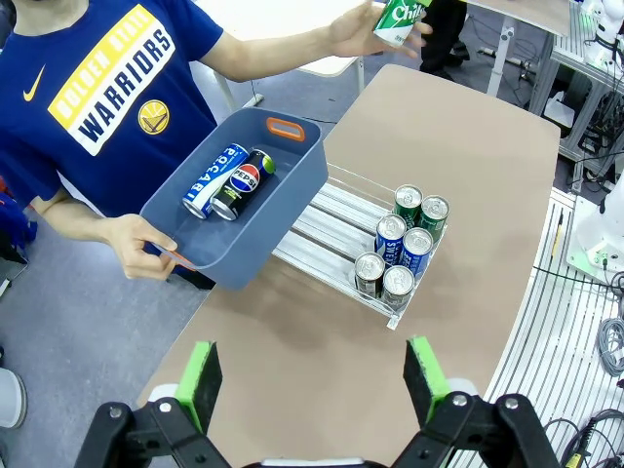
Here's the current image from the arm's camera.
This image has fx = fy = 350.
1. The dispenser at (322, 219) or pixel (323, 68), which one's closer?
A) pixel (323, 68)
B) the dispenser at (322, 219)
B
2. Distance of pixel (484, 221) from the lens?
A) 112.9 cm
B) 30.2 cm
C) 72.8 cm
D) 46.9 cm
C
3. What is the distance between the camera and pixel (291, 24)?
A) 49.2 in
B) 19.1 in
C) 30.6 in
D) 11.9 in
A
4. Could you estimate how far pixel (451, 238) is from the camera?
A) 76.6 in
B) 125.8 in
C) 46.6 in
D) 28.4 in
D
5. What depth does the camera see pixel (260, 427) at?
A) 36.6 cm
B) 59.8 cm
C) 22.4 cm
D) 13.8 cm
B
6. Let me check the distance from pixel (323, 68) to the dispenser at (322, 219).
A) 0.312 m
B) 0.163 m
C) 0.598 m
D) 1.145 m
C
